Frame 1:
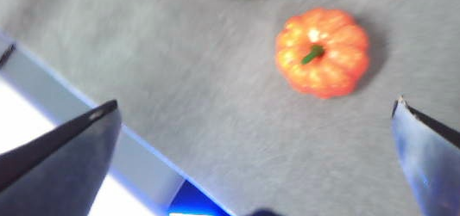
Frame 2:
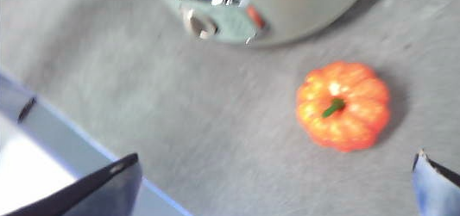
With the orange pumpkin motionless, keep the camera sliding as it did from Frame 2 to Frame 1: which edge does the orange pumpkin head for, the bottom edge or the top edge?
the top edge
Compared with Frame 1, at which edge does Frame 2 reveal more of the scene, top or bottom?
top
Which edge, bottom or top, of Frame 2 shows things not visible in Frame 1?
top
